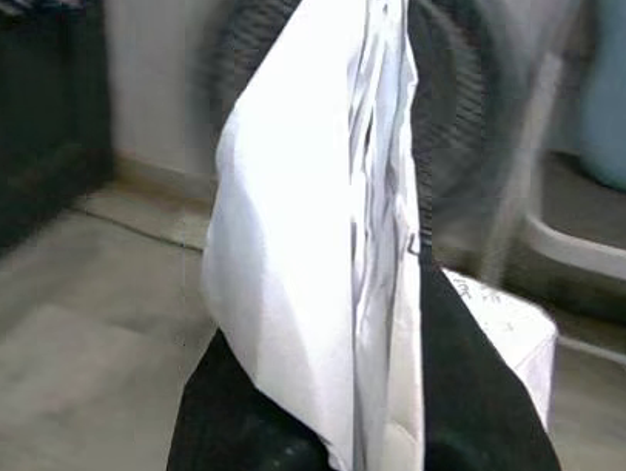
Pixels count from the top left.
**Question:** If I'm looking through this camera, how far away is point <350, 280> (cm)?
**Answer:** 6.5

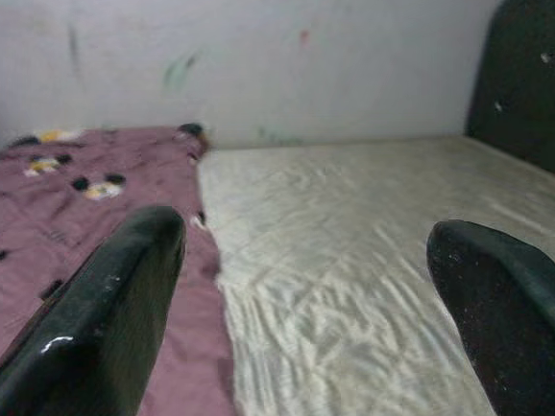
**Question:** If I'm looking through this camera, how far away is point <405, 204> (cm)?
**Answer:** 101.0

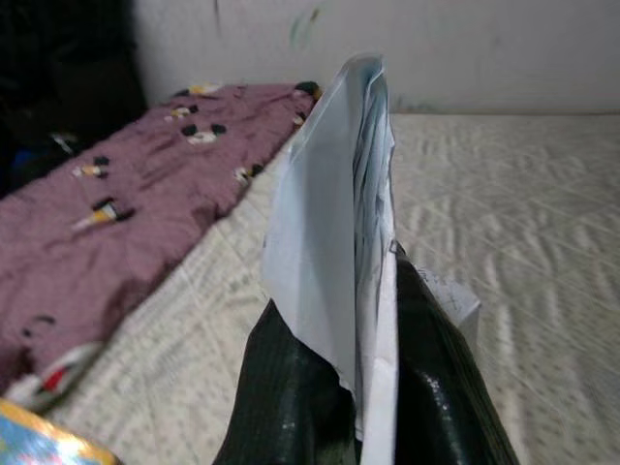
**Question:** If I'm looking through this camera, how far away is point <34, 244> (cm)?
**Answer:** 77.3

